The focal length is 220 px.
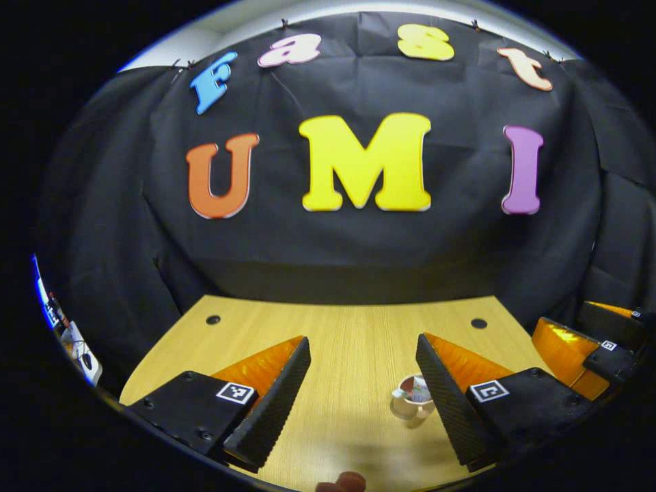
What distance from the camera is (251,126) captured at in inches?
17.14

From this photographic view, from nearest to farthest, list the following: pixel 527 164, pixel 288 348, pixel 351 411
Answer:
pixel 288 348, pixel 351 411, pixel 527 164

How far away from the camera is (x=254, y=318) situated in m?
0.552

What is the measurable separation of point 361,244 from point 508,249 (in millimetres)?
410

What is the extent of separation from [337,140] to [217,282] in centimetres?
58.1

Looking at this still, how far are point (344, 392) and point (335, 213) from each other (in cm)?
42.3

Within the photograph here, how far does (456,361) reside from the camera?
0.085 m

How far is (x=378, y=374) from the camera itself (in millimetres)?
342

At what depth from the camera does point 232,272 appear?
60.3 cm

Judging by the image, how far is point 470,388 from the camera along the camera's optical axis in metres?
0.055

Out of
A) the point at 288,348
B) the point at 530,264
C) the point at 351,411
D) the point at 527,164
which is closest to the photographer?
the point at 288,348

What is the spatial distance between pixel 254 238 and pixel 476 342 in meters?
0.619

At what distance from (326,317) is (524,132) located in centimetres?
77.7

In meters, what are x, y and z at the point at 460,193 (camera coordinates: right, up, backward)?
(0.297, 0.142, -0.415)

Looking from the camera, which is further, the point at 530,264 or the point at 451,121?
the point at 530,264

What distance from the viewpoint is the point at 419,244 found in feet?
1.569

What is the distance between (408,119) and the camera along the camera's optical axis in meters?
0.370

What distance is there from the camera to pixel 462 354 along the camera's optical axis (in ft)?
0.291

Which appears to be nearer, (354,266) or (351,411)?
(351,411)

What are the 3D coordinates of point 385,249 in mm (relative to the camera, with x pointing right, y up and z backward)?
(136, -8, -497)

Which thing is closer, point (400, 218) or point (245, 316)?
point (400, 218)

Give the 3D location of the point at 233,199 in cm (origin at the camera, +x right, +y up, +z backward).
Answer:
(-24.8, 13.4, -51.1)

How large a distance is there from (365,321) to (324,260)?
0.204 m
